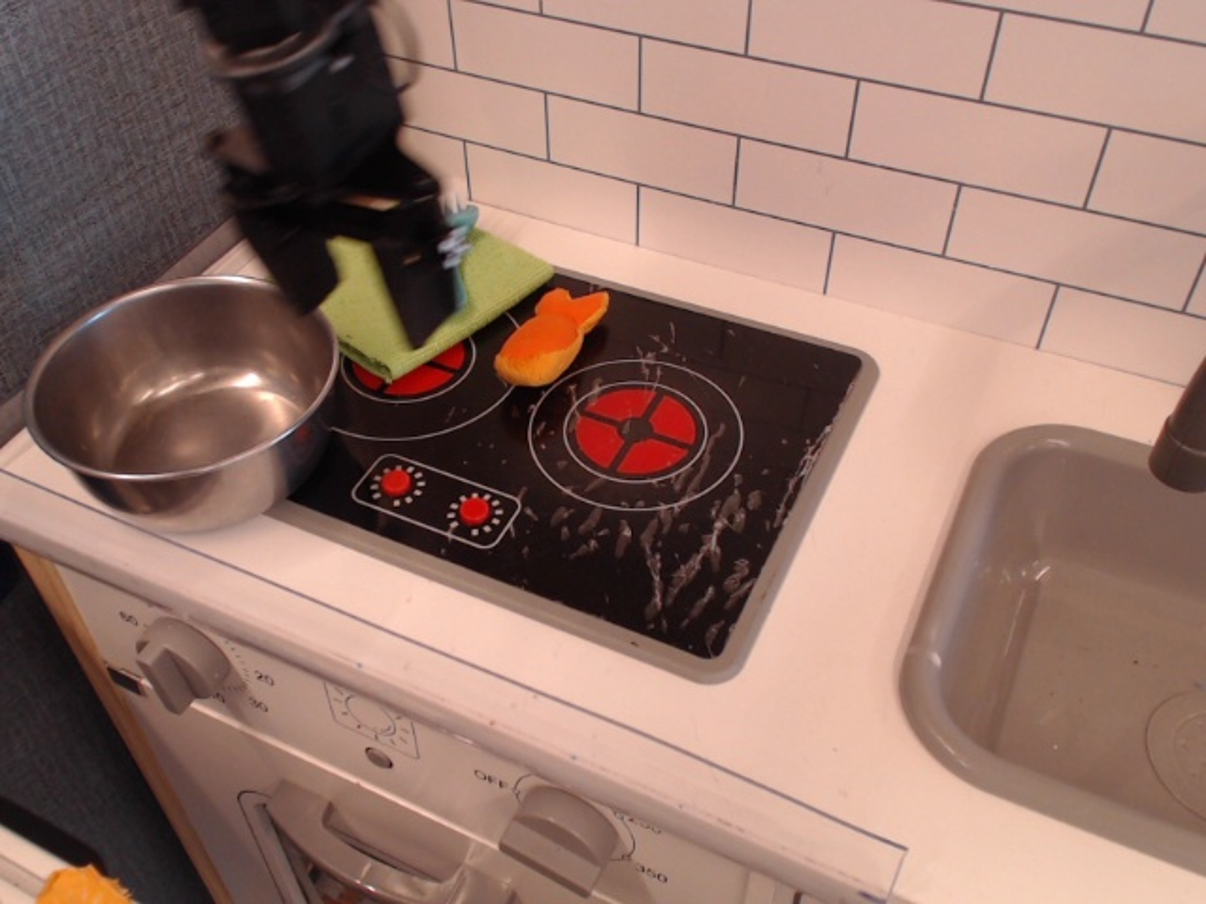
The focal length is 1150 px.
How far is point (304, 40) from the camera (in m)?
0.346
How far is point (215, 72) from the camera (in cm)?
34.5
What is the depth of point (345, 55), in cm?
36.4
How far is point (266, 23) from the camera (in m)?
0.338
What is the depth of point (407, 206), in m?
0.378
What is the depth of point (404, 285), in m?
0.385
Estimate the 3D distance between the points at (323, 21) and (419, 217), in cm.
6.6
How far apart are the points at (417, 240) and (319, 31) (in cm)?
7.0
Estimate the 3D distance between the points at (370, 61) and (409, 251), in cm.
6.3
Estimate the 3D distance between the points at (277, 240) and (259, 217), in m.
0.013
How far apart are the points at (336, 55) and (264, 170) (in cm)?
5.0
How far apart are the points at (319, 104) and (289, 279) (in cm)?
8.6
